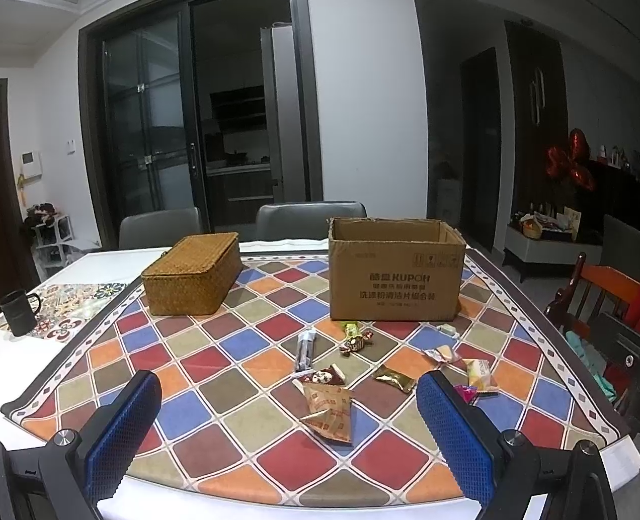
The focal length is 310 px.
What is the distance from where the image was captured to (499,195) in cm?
262.3

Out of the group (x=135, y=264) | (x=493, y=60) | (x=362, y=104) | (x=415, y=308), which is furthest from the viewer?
(x=493, y=60)

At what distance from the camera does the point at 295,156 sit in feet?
5.699

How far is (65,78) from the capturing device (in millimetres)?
1337

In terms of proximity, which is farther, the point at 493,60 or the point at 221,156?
the point at 221,156

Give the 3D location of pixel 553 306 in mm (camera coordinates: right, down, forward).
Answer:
(607, 102, 624)

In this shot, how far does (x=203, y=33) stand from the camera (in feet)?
8.581

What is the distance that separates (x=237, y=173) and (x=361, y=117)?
236.2 cm

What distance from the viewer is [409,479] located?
254mm

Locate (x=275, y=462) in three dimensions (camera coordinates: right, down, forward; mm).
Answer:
(-43, 218, 279)

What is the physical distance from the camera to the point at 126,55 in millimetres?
1417

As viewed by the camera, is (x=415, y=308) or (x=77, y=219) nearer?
(x=415, y=308)

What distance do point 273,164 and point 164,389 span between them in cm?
169.8

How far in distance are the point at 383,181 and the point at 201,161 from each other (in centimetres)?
106.9

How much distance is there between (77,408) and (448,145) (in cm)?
403.1

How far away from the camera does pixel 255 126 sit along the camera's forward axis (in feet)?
11.647

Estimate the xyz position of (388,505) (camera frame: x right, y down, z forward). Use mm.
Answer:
(74, 235, 227)

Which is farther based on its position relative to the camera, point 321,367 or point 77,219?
point 77,219

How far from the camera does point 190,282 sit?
54.8cm

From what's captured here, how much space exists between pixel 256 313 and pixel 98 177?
6.153ft

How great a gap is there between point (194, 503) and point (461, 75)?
4173mm

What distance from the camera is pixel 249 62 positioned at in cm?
314.2

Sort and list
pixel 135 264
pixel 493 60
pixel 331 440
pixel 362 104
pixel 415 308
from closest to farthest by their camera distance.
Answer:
pixel 331 440 < pixel 415 308 < pixel 135 264 < pixel 362 104 < pixel 493 60
